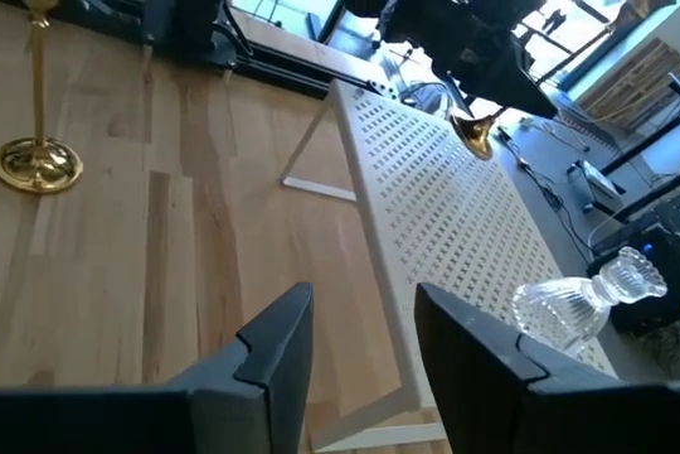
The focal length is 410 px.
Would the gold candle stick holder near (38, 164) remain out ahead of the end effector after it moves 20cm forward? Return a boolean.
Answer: True
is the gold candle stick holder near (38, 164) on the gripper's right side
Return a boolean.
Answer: False
